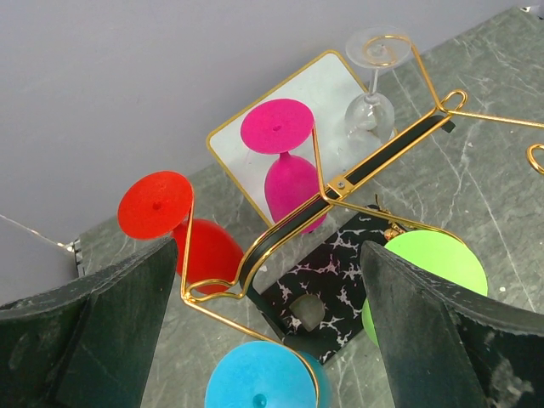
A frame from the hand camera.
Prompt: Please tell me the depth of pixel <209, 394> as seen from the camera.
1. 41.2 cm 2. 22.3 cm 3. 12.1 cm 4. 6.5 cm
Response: 2

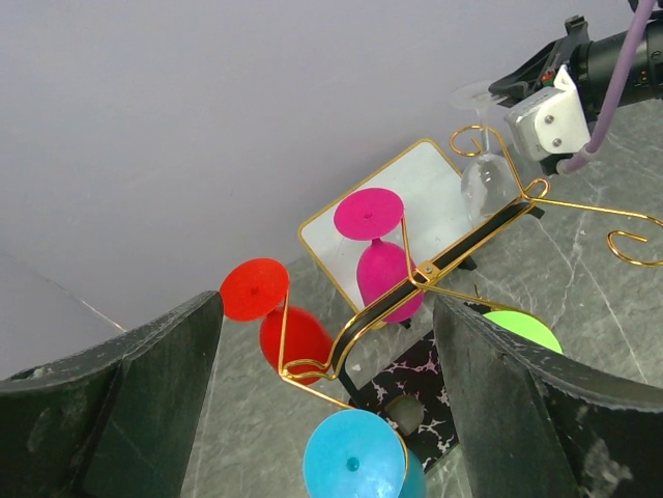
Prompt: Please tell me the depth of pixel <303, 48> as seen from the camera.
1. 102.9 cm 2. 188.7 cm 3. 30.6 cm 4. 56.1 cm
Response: 4

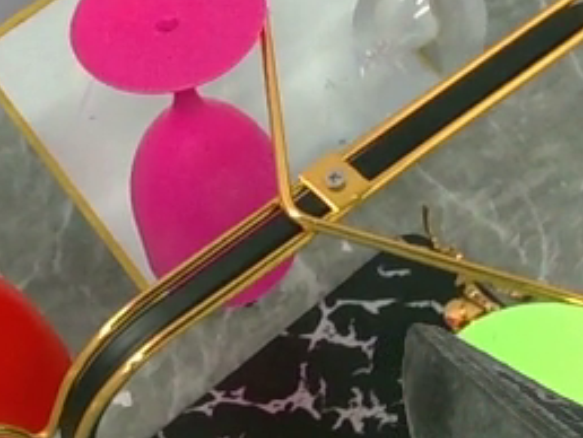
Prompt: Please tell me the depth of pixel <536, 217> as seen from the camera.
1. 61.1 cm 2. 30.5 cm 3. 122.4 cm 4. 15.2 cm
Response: 1

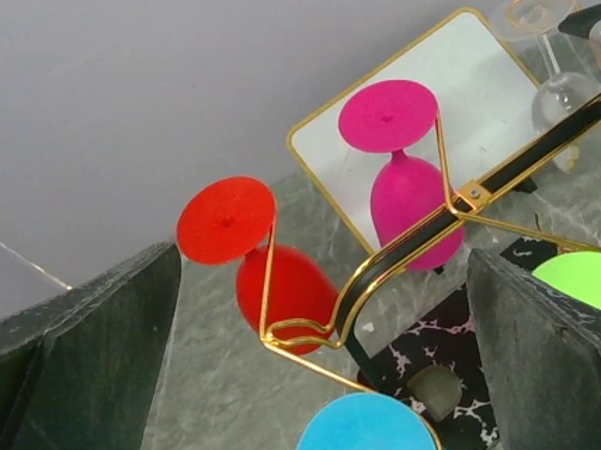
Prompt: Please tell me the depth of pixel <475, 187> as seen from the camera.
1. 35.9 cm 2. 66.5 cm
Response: 1

